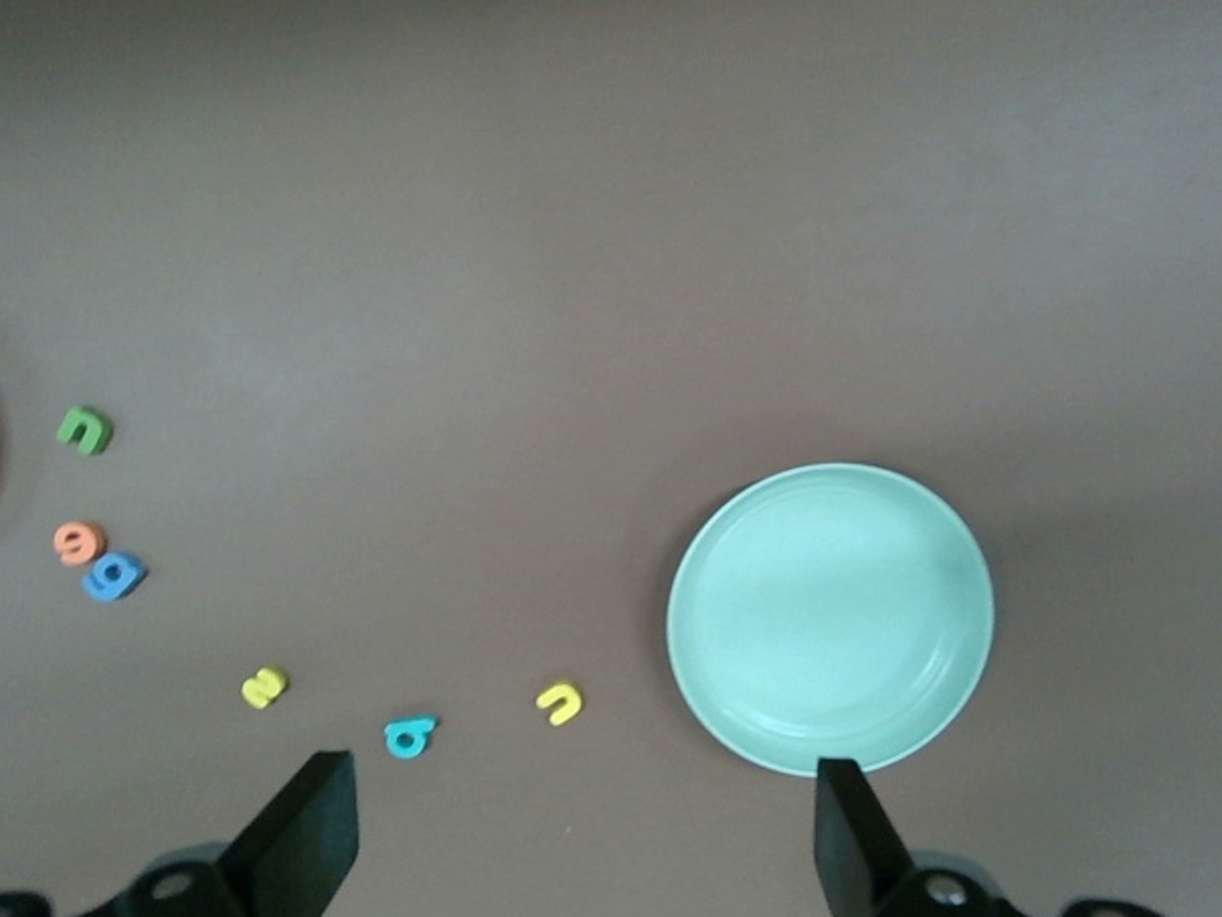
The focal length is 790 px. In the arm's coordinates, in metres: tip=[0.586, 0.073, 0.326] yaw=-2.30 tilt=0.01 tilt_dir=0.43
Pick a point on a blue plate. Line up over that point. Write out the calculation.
Blue plate: pixel (830, 618)
Where the gripper would land: (627, 526)
Error right in the image ~ 0.126 m
Error up in the image ~ -0.060 m
Image right, in the arm's axes = (cos(yaw), sin(yaw)) = (cos(-2.30), sin(-2.30)) = (-0.666, -0.746)
Image up, in the arm's axes = (-sin(yaw), cos(yaw)) = (0.746, -0.666)
Move = error right * image right + error up * image up = 0.126 * (-0.666, -0.746) + (-0.060) * (0.746, -0.666) = (-0.129, -0.054) m
Target = tip + move = (0.586, 0.073) + (-0.129, -0.054) = (0.457, 0.019) m
Distance to move = sqrt((-0.129)**2 + (-0.054)**2) = 0.140 m
Already lined up (within 0.02 m)? 0.140 >= 0.02, so no
